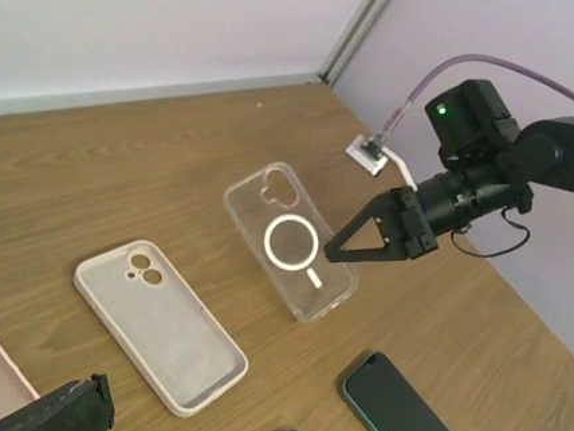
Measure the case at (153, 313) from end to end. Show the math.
True span ≈ 15.4 cm
Edges: (106, 252), (218, 396)
Apparent span = sqrt((218 - 106)^2 + (396 - 252)^2) = 182 px
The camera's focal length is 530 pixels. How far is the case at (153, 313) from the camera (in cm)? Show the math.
Distance = focal length * true span / apparent span = 530 * 15.4 / 182 = 44.8 cm
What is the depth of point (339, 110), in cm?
82.7
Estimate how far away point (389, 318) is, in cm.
58.5
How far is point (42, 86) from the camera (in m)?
0.526
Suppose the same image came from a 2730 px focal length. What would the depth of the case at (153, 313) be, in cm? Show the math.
Distance = focal length * true span / apparent span = 2730 * 15.4 / 182 = 231.0 cm
